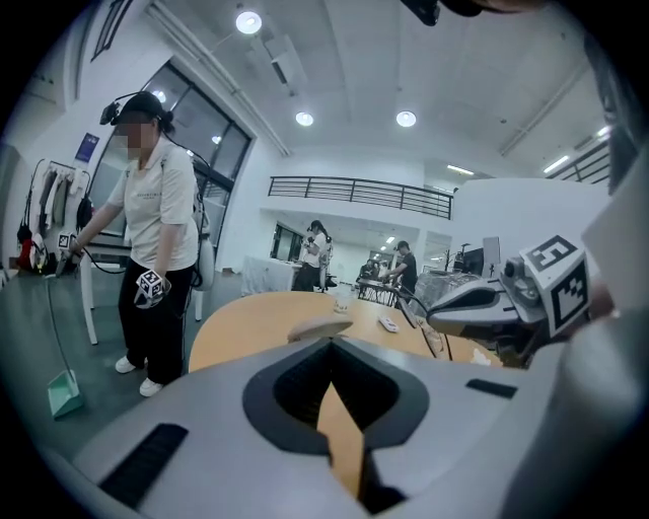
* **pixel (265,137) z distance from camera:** 153 inches
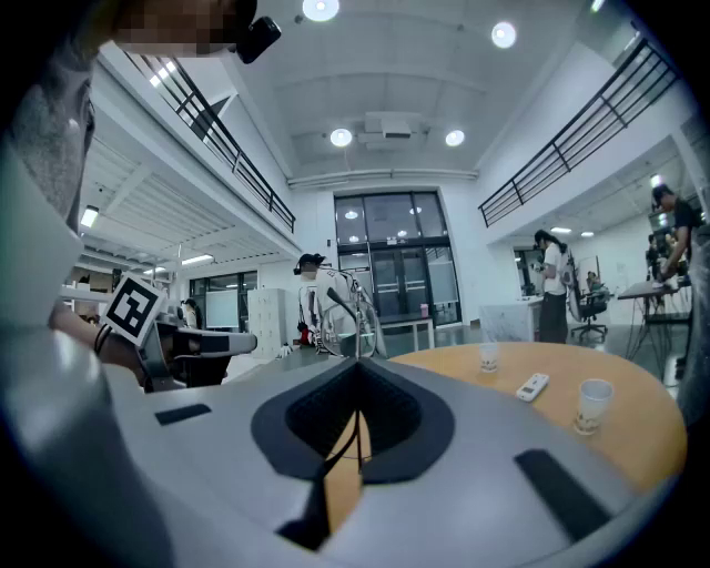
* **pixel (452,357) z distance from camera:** 26 inches
